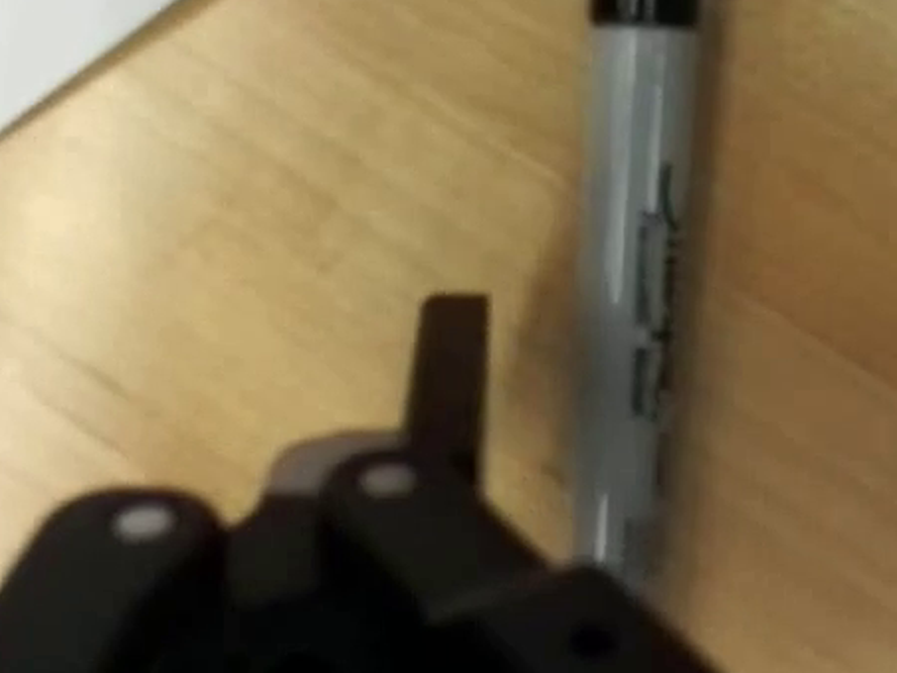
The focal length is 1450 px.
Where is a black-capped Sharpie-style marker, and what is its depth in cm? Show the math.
Position in the image: (640, 179)
Edges: (588, 102), (701, 105)
Span in pixels = sqrt((701 - 588)^2 + (105 - 102)^2) = 113 px
Actual span ≈ 1.3 cm
Distance = focal length * actual span / span in pixels = 1450 * 1.3 / 113 = 16.7 cm
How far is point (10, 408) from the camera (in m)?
0.191
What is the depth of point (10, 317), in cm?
19.0
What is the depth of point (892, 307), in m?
0.175
